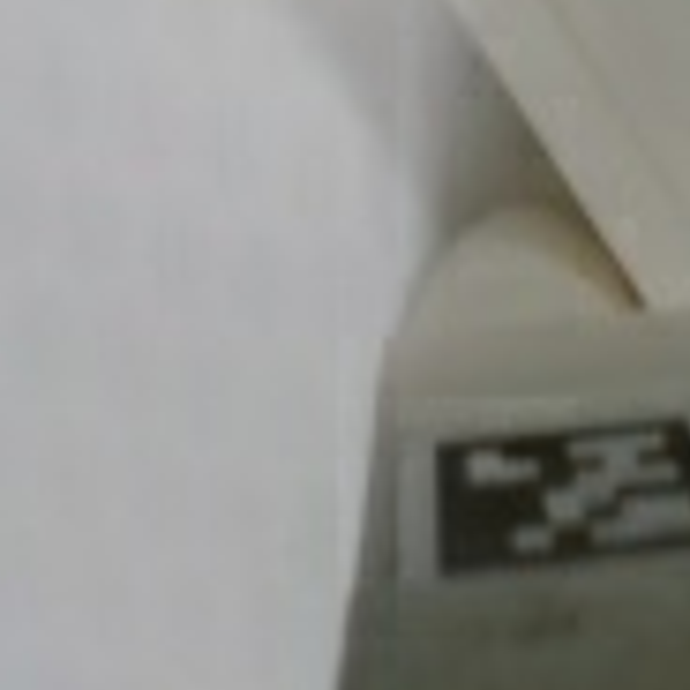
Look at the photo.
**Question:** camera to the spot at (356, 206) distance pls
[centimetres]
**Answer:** 14.6

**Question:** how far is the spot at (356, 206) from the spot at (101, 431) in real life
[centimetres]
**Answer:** 3.5

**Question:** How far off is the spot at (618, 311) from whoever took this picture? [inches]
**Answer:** 4.8

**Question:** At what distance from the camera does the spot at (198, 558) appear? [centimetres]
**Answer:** 15.4

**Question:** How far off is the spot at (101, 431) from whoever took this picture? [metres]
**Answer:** 0.152

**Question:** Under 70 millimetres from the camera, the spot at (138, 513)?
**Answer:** no

